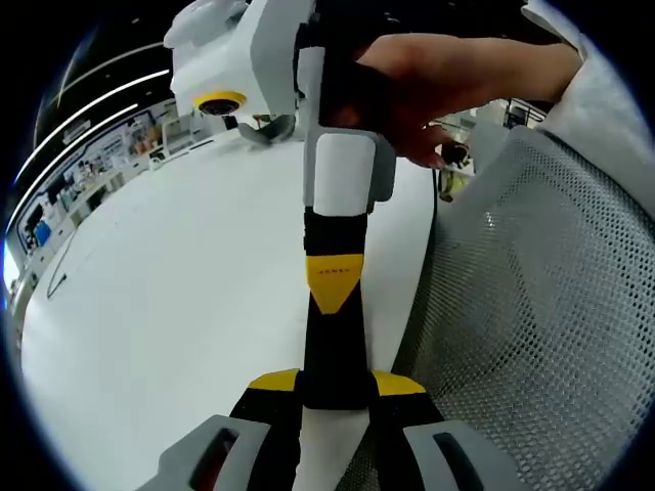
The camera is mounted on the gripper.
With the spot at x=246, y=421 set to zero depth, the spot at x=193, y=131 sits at 180.3 cm.
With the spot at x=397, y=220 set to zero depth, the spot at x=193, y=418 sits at -15.1 cm.
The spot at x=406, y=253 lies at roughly 20.3 cm from the camera.
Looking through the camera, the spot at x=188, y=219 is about 26.0 cm away.
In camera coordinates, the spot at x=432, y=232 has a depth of 23.4 cm.
